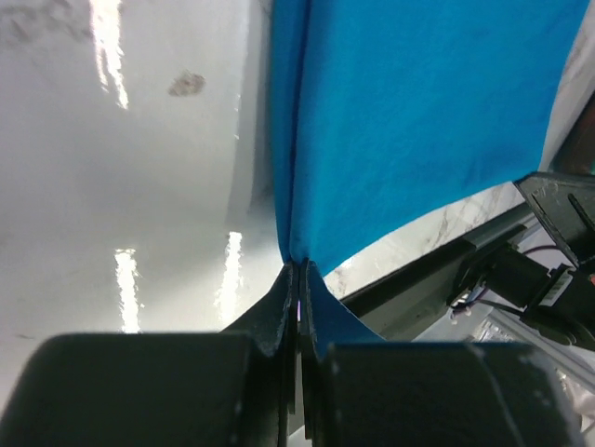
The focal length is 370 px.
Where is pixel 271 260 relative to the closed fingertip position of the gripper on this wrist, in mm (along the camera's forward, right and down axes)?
(23, -13, -2)

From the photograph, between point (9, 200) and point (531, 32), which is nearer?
point (9, 200)

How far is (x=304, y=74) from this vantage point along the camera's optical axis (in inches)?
4.88

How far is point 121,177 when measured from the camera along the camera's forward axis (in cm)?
10.4

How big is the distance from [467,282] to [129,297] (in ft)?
1.311

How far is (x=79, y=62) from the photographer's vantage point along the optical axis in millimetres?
83

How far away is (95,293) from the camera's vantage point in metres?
0.118

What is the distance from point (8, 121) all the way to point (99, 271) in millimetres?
51

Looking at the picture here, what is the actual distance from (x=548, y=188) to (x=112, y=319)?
286mm

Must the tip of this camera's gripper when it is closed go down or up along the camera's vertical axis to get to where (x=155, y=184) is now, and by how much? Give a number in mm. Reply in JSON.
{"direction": "up", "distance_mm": 31}

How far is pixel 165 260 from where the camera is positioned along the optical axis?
0.130 meters

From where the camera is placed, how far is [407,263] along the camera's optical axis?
11.80 inches

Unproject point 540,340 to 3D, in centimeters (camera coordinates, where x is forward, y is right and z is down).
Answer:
(72.7, 48.0, 23.2)

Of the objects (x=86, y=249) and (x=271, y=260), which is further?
(x=271, y=260)

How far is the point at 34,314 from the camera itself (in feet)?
0.353

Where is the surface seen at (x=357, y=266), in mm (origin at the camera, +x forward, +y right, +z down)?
(239, 36, 27)

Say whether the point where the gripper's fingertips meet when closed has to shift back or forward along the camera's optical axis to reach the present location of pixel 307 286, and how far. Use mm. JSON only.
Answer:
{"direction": "back", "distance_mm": 33}

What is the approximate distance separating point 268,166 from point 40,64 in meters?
0.077

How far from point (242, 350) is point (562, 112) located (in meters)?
0.464

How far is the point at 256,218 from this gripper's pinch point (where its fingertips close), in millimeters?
28

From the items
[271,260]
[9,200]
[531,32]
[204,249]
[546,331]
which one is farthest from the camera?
[546,331]

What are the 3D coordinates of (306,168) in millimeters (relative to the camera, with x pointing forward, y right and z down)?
(137, 1, -21)

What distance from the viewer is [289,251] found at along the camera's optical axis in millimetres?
147

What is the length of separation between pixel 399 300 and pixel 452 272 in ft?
0.366

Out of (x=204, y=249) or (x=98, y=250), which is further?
(x=204, y=249)

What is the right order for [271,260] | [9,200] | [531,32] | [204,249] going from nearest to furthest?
1. [9,200]
2. [204,249]
3. [271,260]
4. [531,32]

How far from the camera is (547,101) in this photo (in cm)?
24.8
